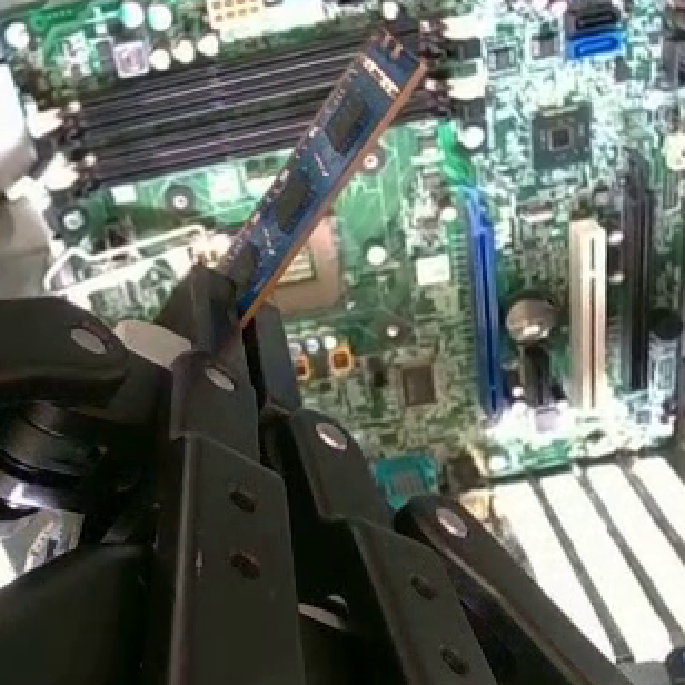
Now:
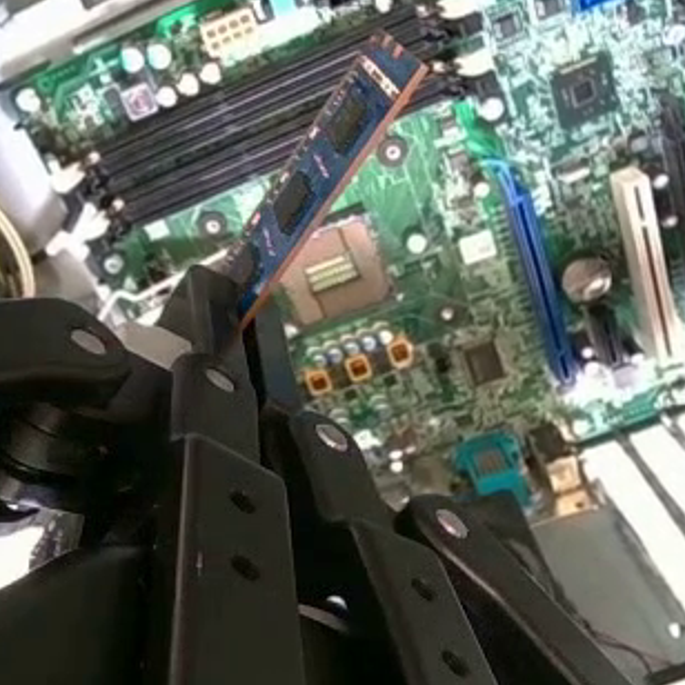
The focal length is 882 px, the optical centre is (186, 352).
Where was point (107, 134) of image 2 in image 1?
[92, 86]
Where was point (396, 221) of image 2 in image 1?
[361, 230]
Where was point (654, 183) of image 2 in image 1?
[610, 238]
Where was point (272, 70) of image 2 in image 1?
[269, 55]
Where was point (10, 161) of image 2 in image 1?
out of view
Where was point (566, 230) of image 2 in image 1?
[519, 268]
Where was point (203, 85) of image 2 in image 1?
[199, 56]
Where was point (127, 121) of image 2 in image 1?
[115, 77]
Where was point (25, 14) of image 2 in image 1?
out of view
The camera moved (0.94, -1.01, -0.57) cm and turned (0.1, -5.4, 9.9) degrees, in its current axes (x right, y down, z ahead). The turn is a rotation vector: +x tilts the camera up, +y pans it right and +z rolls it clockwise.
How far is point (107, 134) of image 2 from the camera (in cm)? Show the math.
In image 1: (92, 86)
Lens distortion: small
With the camera's turn undone = (92, 86) rotated by (-0.1, 5.4, -9.9) degrees = (131, 103)
Parallax in y = 103 − 134 = -31 px
Pixels from centre = 103 − 352 = -249 px
Depth = (focal length × move down − pixels from centre × move ahead) ÷ parallax = (882 × (-1.01) − (-249) × (-0.57)) ÷ (-31) = (-890.82 − 141.93) ÷ (-31) = -1032.75 ÷ (-31) = 33.3 cm
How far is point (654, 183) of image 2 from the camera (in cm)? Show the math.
In image 1: (610, 238)
Lens distortion: small
With the camera's turn undone = (610, 238) rotated by (-0.1, 5.4, -9.9) degrees = (689, 152)
Parallax in x = 689 − 654 = 35 px
Pixels from centre = 689 − 186 = 503 px
Depth = (focal length × move right − pixels from centre × move ahead) ÷ parallax = (882 × 0.94 − 503 × (-0.57)) ÷ 35 = (829.08 − (-286.71)) ÷ 35 = 1115.79 ÷ 35 = 31.9 cm
